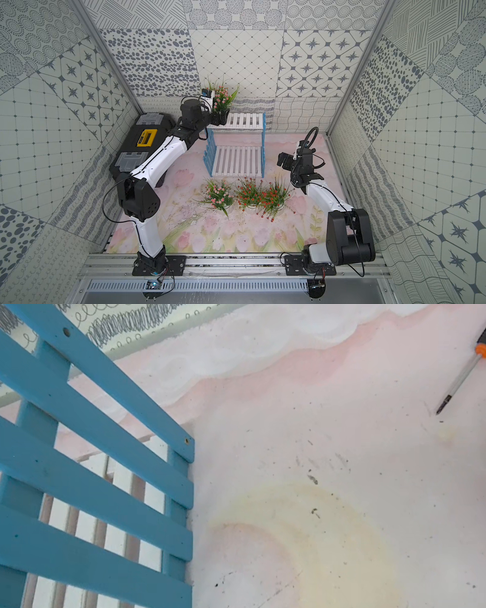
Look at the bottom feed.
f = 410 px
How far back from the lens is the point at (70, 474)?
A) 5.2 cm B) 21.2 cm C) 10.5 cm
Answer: B) 21.2 cm
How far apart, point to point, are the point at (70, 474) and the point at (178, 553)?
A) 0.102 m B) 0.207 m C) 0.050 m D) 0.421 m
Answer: A) 0.102 m
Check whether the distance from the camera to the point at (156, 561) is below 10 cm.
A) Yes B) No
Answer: B) No
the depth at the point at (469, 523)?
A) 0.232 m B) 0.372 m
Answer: A) 0.232 m
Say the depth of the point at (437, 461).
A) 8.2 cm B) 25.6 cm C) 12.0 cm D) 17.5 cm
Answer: B) 25.6 cm
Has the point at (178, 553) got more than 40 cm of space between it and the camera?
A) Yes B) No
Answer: B) No
